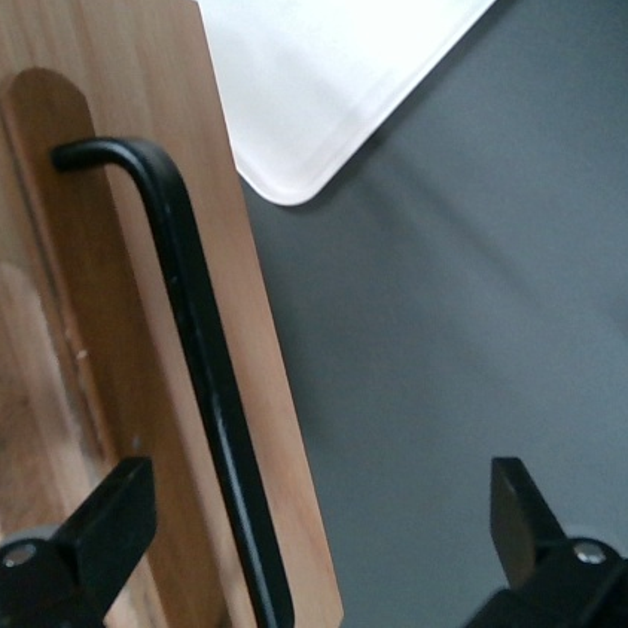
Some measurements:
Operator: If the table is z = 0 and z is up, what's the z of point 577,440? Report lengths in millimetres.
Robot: About 0 mm.
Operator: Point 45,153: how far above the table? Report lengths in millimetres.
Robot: About 265 mm.
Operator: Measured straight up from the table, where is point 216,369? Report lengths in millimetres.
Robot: About 261 mm.
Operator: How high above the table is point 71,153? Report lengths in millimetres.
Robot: About 263 mm.
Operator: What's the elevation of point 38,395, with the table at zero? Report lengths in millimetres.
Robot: About 284 mm.
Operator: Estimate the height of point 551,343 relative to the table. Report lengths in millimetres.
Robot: About 0 mm.
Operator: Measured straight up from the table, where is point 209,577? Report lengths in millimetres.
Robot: About 252 mm.
